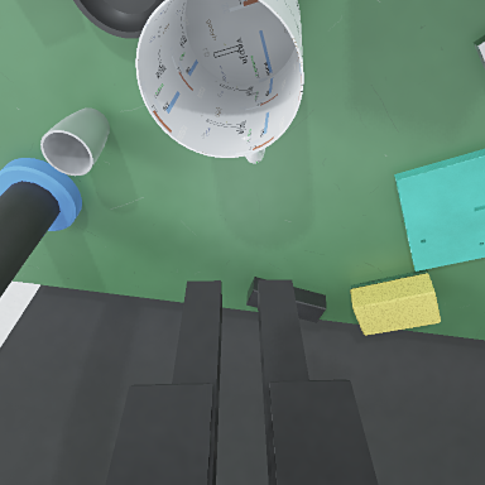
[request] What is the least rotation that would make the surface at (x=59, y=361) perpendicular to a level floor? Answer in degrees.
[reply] around 0°
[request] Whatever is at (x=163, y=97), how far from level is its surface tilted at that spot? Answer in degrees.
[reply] around 90°
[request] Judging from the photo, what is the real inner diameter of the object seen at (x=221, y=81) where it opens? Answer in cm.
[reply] around 9 cm
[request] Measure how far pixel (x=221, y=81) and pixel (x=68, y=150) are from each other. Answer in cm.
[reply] around 16 cm
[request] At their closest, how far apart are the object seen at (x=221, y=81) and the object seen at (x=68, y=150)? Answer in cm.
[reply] around 11 cm
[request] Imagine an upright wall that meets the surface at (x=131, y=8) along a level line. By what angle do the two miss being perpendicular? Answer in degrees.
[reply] around 3°
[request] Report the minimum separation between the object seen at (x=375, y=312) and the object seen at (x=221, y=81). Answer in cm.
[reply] around 26 cm
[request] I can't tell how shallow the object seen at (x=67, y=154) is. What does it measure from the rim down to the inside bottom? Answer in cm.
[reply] around 5 cm
